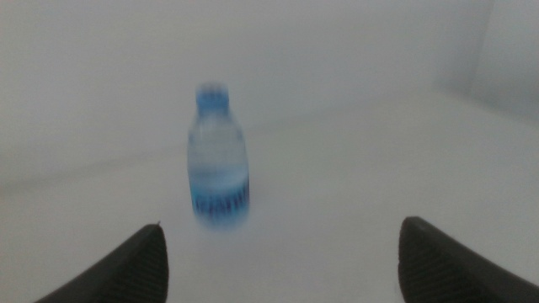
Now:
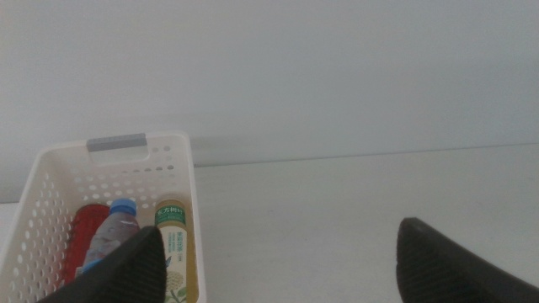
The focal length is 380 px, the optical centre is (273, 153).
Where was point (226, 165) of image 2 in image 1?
[14, 197]
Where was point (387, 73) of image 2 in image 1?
[193, 41]
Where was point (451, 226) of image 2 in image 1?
[303, 191]
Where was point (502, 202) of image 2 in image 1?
[347, 157]
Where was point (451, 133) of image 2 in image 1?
[284, 107]
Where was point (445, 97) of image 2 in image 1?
[265, 65]
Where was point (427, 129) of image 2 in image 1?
[258, 105]
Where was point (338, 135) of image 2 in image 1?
[161, 129]
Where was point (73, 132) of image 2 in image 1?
out of view
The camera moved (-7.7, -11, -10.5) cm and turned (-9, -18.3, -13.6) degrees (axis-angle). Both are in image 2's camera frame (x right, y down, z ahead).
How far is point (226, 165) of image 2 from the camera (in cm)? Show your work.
Match in image 1: (14, 197)
Lens distortion: small
Without the rotation = (14, 197) rotated by (9, 18.3, 13.6) degrees = (167, 95)
Shift in y = 95 - 165 = -70 px
Pixels from centre = 95 - 153 = -58 px
Depth = (focal length * move down - pixels from centre * move ahead) / shift = (380 * (-11) - (-58) * (-10.5)) / (-70) = (-4180 - 609) / (-70) = -4789 / (-70) = 68.4 cm
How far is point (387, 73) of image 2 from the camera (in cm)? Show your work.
Match in image 1: (193, 41)
Lens distortion: small
Without the rotation = (193, 41) rotated by (9, 18.3, 13.6) degrees = (351, -29)
Shift in y = -29 - 73 = -102 px
Pixels from centre = -29 - 153 = -182 px
Depth = (focal length * move down - pixels from centre * move ahead) / shift = (380 * (-11) - (-182) * (-10.5)) / (-102) = (-4180 - 1911) / (-102) = -6091 / (-102) = 59.7 cm
